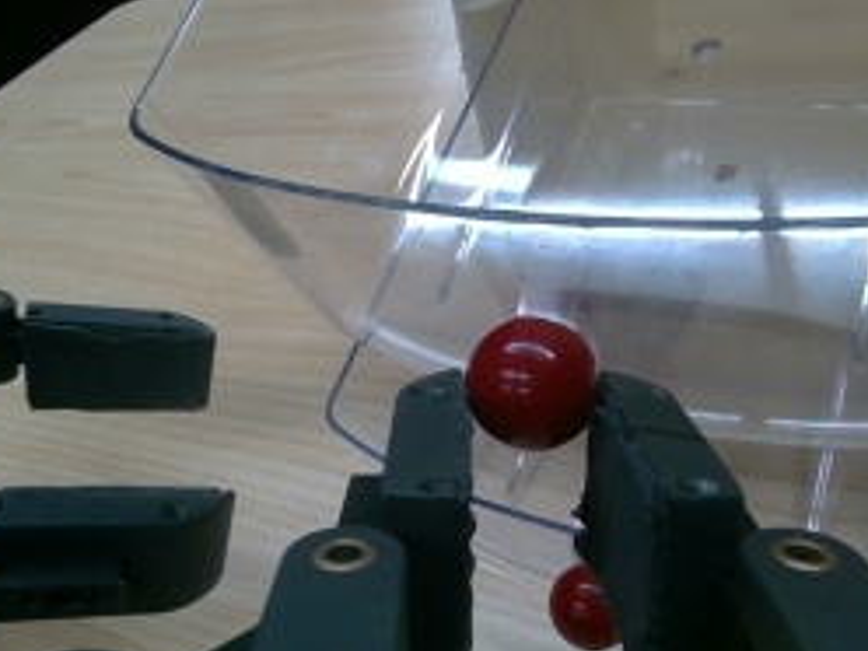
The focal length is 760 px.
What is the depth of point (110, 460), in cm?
25.4
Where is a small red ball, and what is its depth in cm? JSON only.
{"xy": [533, 362], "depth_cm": 9.9}
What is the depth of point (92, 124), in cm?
45.2
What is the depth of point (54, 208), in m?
0.39
